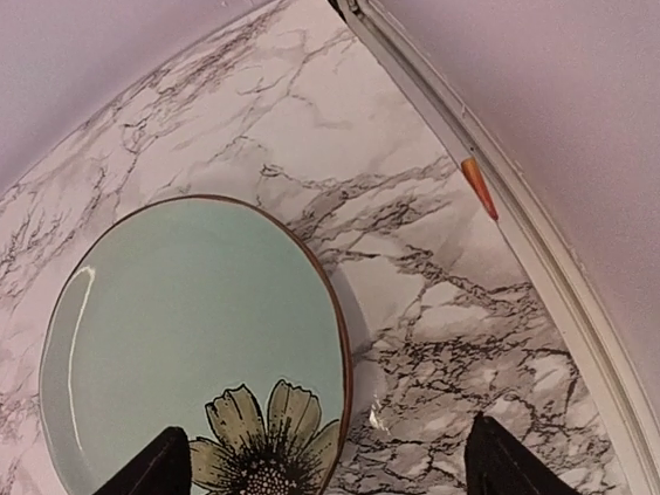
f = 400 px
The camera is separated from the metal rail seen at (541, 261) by 21.8 cm.
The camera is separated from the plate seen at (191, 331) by 20.7 cm.
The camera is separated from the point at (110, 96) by 31.9 cm.
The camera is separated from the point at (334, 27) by 26.1 cm.
